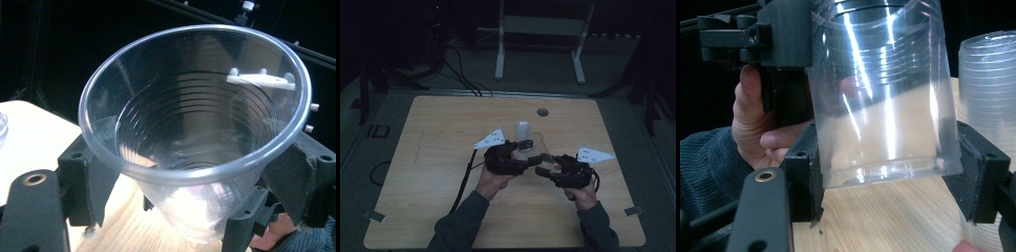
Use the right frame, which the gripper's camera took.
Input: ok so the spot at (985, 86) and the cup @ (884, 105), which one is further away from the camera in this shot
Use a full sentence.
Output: Of the spot at (985, 86) and the cup @ (884, 105), the one farther from the camera is the spot at (985, 86).
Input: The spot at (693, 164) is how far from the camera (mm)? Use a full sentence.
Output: The distance between the lens and the spot at (693, 164) is 254 millimeters.
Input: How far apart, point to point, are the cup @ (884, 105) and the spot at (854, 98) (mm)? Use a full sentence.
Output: The direct distance between the cup @ (884, 105) and the spot at (854, 98) works out to 10 millimeters.
